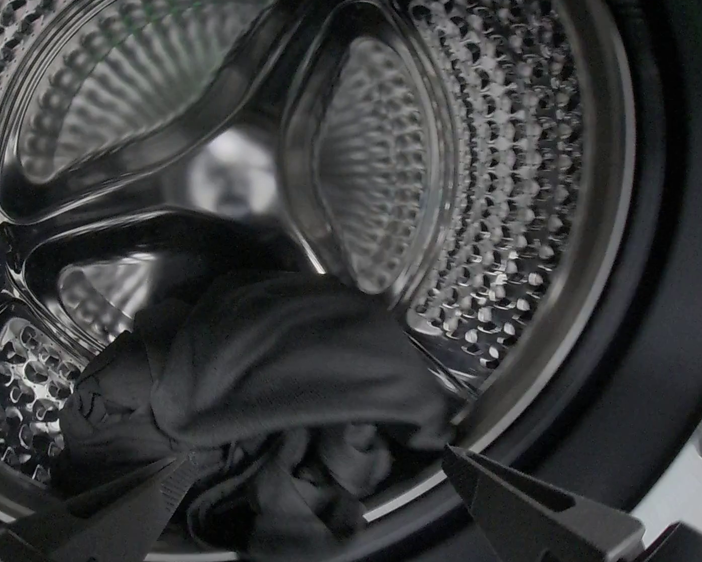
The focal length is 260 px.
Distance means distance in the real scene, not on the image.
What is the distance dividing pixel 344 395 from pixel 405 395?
0.027 meters

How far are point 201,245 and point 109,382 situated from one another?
133mm

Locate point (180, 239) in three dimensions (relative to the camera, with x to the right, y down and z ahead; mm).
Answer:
(-143, -40, 196)

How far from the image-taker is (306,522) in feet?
0.246

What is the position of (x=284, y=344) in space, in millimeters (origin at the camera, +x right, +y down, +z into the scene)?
(-28, 27, 106)

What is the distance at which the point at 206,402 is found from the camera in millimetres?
91

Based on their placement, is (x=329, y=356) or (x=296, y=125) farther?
(x=296, y=125)

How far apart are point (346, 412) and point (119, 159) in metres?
0.247

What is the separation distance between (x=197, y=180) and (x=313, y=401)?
0.641ft

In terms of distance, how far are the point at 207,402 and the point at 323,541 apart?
0.251 ft

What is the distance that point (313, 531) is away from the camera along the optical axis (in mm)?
74

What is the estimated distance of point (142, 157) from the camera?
16.4 centimetres

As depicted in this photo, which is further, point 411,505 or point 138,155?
point 138,155

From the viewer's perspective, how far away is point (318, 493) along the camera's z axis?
0.083 m

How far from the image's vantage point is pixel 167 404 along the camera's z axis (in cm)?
8.8

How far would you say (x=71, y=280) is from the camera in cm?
16.6

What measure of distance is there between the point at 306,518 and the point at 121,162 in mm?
269

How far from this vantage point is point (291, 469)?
0.284 feet

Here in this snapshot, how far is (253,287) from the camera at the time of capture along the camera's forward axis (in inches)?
5.54

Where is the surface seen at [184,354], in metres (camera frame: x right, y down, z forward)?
(-0.077, 0.033, 0.103)

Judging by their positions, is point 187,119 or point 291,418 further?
point 187,119
